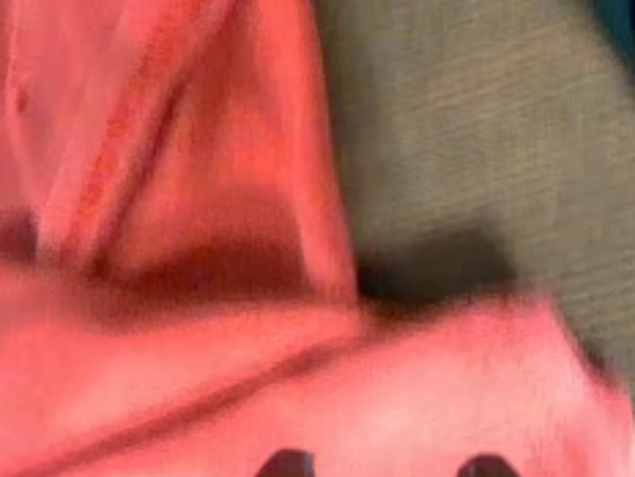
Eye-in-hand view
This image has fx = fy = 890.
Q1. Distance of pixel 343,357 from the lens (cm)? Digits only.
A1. 17.7

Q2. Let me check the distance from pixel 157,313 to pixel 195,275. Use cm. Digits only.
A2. 1.2

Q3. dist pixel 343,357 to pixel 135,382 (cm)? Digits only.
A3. 4.2

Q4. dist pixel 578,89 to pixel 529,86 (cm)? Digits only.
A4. 1.0

